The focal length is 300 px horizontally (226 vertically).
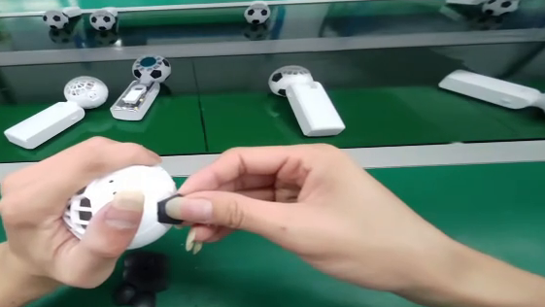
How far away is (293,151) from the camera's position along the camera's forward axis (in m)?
0.163

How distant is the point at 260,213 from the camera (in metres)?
0.148

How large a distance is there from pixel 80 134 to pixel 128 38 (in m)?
0.539

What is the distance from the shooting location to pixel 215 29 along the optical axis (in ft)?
2.607

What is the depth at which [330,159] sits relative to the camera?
0.537 feet

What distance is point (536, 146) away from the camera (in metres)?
0.505

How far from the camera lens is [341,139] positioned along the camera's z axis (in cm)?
45.7

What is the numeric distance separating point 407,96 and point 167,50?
1.839ft

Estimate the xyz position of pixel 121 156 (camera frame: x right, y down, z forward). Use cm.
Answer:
(-6.9, 0.3, 13.0)

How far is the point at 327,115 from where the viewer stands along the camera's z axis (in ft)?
1.442

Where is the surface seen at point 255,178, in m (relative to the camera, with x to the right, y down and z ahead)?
(-0.010, 0.018, 0.181)

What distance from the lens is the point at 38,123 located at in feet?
1.063

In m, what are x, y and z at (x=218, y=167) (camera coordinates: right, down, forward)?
(-0.027, 0.009, 0.158)

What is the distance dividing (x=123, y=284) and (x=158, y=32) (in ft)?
2.672

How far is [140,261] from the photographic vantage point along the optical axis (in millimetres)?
253
